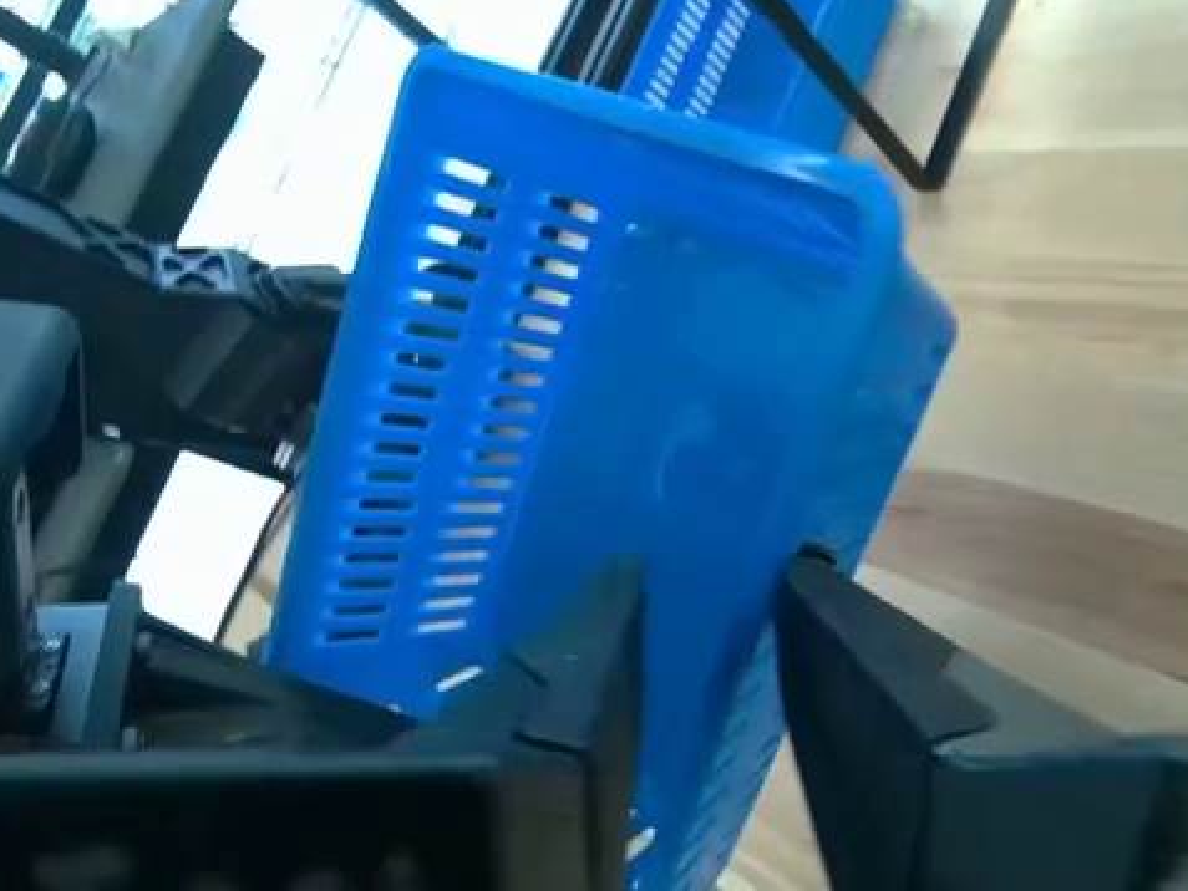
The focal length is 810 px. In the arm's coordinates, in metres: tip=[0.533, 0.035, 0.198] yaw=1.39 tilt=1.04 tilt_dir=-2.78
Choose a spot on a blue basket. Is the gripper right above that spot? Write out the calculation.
Blue basket: pixel (643, 342)
Spot straight below the gripper: (720, 585)
Error right in the image: about -0.025 m
Error up in the image: about 0.057 m
Image right, in the arm's axes = (cos(yaw), sin(yaw)) = (cos(1.39), sin(1.39)) = (0.180, 0.984)
Image up, in the arm's axes = (-sin(yaw), cos(yaw)) = (-0.984, 0.180)
Move = error right * image right + error up * image up = -0.025 * (0.180, 0.984) + 0.057 * (-0.984, 0.180) = (-0.061, -0.014) m
New position = tip + move = (0.533, 0.035) + (-0.061, -0.014) = (0.472, 0.021) m
Length of the move = sqrt((-0.061)^2 + (-0.014)^2) = 0.063 m
Lined up (within 0.02 m)? 0.063 >= 0.02, so no
